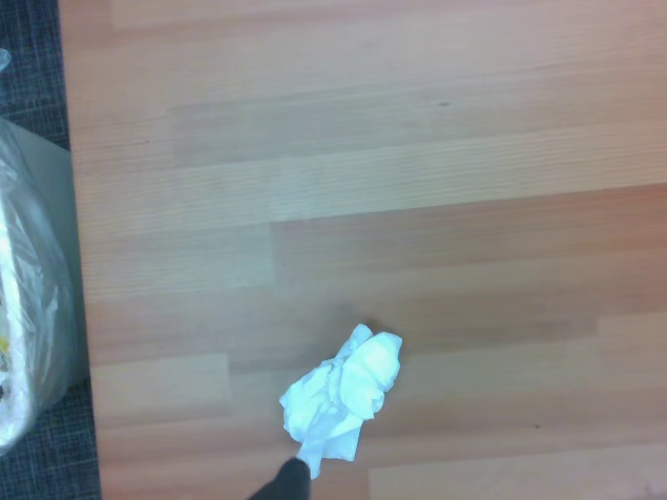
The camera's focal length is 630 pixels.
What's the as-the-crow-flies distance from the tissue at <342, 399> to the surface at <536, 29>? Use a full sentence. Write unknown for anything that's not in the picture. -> The vector from the tissue at <342, 399> to the surface at <536, 29> has a length of 0.253 m.
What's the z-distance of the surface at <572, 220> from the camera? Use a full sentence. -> In this image, the depth of the surface at <572, 220> is roughly 0.389 m.
